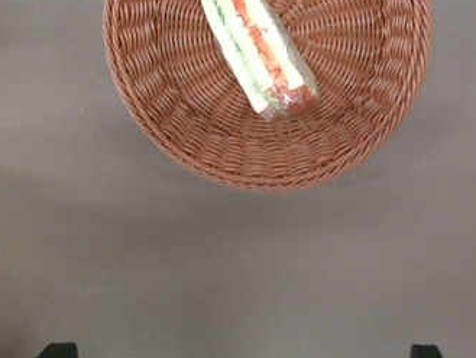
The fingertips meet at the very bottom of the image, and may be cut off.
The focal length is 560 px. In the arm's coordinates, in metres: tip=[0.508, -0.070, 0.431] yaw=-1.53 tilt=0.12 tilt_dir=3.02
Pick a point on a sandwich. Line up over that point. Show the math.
Sandwich: pixel (258, 42)
Spot straight below the gripper: (284, 105)
Offset right in the picture ≈ -0.019 m
Offset up in the picture ≈ 0.070 m
Picture right, in the arm's axes = (cos(yaw), sin(yaw)) = (cos(-1.53), sin(-1.53)) = (0.041, -0.999)
Picture up, in the arm's axes = (-sin(yaw), cos(yaw)) = (0.999, 0.041)
Move = offset right × picture right + offset up × picture up = -0.019 × (0.041, -0.999) + 0.070 × (0.999, 0.041) = (0.069, 0.022) m
Target = tip + move = (0.508, -0.070) + (0.069, 0.022) = (0.577, -0.048) m
Length of the move = √(0.069² + 0.022²) = 0.072 m
Already lined up (within 0.02 m)? 0.072 ≥ 0.02, so no
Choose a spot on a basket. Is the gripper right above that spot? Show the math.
Basket: pixel (165, 102)
Spot straight below the gripper: (284, 105)
Offset right in the picture ≈ -0.116 m
Offset up in the picture ≈ 0.010 m
Picture right, in the arm's axes = (cos(yaw), sin(yaw)) = (cos(-1.53), sin(-1.53)) = (0.041, -0.999)
Picture up, in the arm's axes = (-sin(yaw), cos(yaw)) = (0.999, 0.041)
Move = offset right × picture right + offset up × picture up = -0.116 × (0.041, -0.999) + 0.010 × (0.999, 0.041) = (0.005, 0.116) m
Target = tip + move = (0.508, -0.070) + (0.005, 0.116) = (0.513, 0.046) m
Length of the move = √(0.005² + 0.116²) = 0.116 m
Lined up (within 0.02 m)? 0.116 ≥ 0.02, so no
